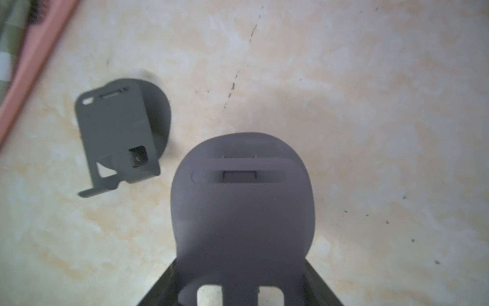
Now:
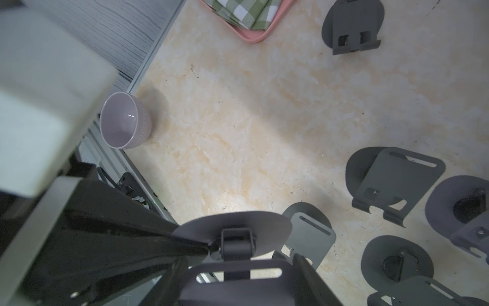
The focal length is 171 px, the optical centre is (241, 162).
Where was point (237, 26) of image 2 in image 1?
out of view
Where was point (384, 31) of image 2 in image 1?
[177, 135]
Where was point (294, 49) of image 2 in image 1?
[49, 176]
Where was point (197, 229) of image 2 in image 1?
moved
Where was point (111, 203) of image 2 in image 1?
moved
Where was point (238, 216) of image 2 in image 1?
moved
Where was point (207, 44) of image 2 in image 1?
out of view
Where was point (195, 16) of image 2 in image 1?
out of view
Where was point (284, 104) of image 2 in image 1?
[53, 279]
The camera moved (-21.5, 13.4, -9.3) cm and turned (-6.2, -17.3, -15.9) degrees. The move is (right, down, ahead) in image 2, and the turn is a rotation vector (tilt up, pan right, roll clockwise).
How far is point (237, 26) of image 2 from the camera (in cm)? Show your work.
In image 1: out of view, so can't triangulate
Depth by eye: about 33.3 cm
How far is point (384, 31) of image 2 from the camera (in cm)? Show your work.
In image 1: (177, 135)
Lens distortion: small, but non-square pixels can throw off triangulation
Depth by eye: about 25.6 cm
